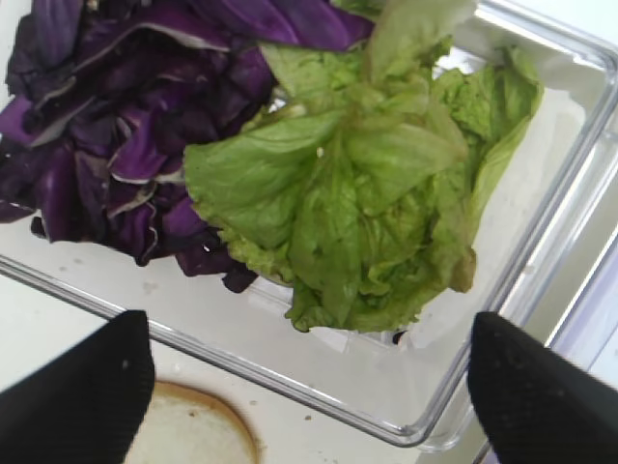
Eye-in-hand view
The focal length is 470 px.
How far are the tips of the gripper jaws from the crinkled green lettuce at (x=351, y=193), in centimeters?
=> My estimate: 6.1 cm.
